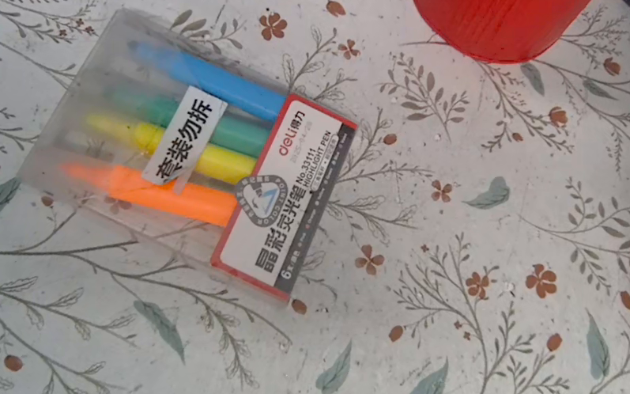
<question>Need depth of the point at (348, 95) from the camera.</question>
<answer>Around 29.9 cm.</answer>
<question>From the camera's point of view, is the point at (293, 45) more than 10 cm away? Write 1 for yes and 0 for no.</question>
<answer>1</answer>
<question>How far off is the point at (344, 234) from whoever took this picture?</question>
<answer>Around 27.7 cm.</answer>
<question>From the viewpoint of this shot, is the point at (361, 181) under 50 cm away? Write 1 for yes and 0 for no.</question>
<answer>1</answer>
